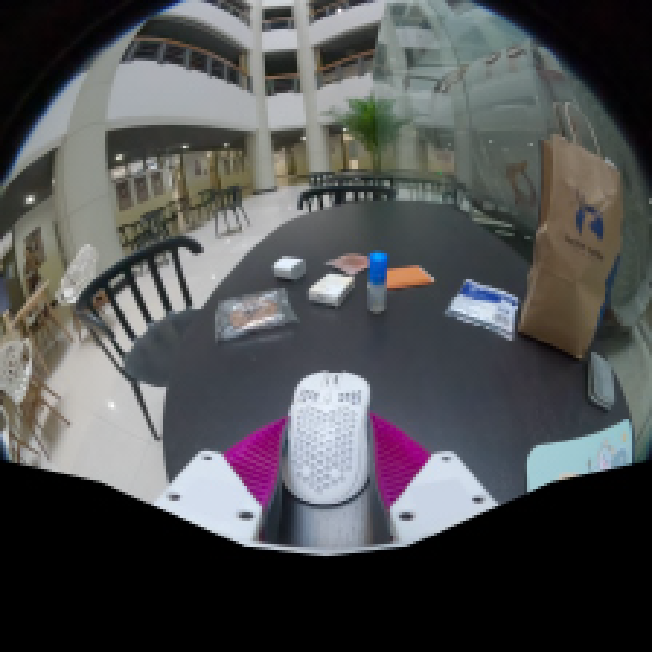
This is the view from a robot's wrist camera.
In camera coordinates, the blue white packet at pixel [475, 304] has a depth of 34 centimetres.
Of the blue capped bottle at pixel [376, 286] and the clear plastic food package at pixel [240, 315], the blue capped bottle is taller.
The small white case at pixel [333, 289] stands 2 centimetres high.
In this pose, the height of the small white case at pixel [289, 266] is 3 centimetres.
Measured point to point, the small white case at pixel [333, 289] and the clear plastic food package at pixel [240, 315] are 14 centimetres apart.
